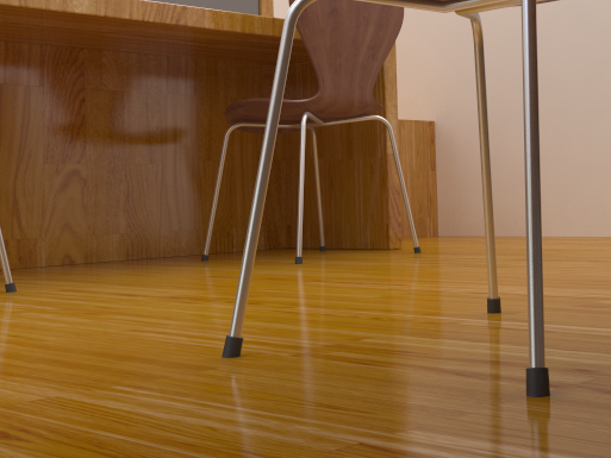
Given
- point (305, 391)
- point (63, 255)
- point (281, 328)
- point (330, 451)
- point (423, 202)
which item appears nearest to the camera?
point (330, 451)

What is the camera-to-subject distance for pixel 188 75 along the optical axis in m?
3.02

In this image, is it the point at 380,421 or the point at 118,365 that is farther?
the point at 118,365

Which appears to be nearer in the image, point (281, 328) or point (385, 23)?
point (281, 328)

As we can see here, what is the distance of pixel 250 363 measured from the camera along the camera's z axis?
3.26 ft

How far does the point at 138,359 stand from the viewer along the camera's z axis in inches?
41.3

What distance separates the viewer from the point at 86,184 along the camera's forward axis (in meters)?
2.81

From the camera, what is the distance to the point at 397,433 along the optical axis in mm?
674

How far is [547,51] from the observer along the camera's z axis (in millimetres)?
3399

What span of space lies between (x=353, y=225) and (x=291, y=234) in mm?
271

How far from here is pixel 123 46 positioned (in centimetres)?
278

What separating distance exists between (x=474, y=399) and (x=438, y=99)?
3067 mm

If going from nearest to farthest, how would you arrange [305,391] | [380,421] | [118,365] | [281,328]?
[380,421]
[305,391]
[118,365]
[281,328]

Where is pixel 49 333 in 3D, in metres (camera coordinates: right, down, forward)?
(-0.30, 0.12, 1.30)

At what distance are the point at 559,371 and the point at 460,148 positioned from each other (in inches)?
113

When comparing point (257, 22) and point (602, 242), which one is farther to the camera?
point (602, 242)

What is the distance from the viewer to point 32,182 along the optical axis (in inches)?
107

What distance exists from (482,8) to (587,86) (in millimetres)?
2351

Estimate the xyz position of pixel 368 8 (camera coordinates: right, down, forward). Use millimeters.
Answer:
(156, -550, 2606)

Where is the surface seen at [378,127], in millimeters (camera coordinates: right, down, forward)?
(202, -282, 2933)

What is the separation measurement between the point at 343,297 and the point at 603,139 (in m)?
1.92

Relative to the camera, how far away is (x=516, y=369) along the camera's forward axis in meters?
0.89

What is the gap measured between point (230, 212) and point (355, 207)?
375 mm
